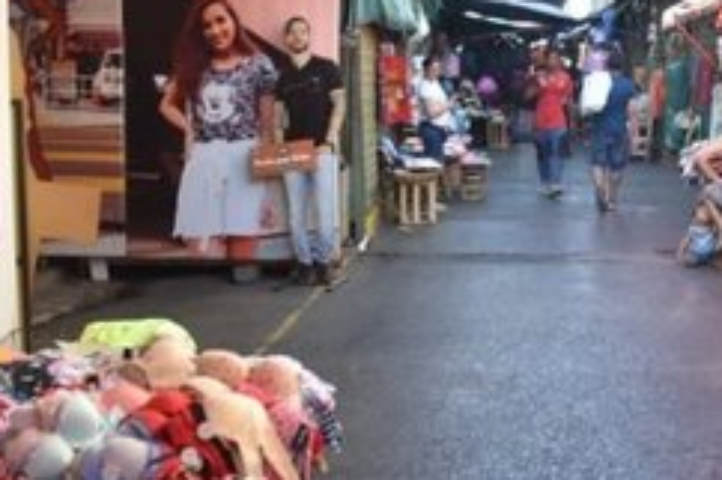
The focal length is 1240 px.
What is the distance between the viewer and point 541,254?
12.5m

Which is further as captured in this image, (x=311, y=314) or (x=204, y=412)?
(x=311, y=314)

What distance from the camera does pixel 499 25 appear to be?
31.1 m

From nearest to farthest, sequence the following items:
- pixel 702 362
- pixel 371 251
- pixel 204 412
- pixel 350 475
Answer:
pixel 204 412 → pixel 350 475 → pixel 702 362 → pixel 371 251

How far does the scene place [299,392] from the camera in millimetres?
4630

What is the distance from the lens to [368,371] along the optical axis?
7.84 meters

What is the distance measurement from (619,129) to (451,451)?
10.6 meters

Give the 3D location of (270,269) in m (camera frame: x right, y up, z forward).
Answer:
(-0.79, -0.26, 11.54)

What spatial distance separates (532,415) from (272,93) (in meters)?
5.16

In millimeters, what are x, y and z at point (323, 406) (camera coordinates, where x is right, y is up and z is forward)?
(-129, -629, 4827)

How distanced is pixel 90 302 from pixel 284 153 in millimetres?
1976

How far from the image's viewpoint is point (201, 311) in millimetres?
9935

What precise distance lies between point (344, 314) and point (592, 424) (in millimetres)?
3420

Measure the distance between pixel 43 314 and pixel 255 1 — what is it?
3233mm

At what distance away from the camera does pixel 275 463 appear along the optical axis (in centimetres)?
407

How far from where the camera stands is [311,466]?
4.62 meters

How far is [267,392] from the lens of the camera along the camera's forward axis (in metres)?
4.47

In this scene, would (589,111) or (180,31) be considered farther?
(589,111)

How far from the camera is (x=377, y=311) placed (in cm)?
974

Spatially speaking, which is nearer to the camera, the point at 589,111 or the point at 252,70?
the point at 252,70

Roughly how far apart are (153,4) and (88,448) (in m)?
7.97

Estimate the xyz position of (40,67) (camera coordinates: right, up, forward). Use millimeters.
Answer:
(-2709, 1501, 11238)

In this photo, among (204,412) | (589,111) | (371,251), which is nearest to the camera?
(204,412)
